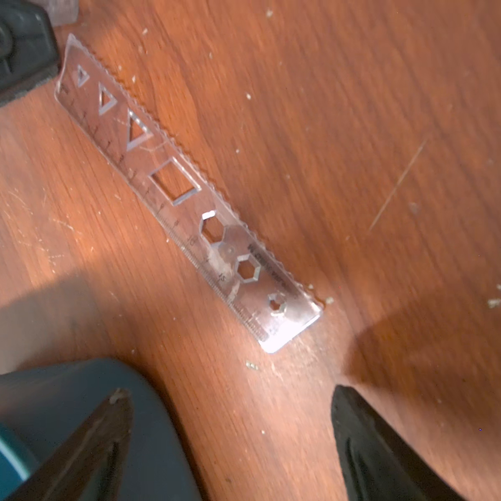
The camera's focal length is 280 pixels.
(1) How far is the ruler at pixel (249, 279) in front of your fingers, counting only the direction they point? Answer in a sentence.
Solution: In the pointing direction, the distance still to close between the jaws and the ruler at pixel (249, 279) is 0.045 m.
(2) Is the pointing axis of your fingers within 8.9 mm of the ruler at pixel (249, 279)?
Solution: no
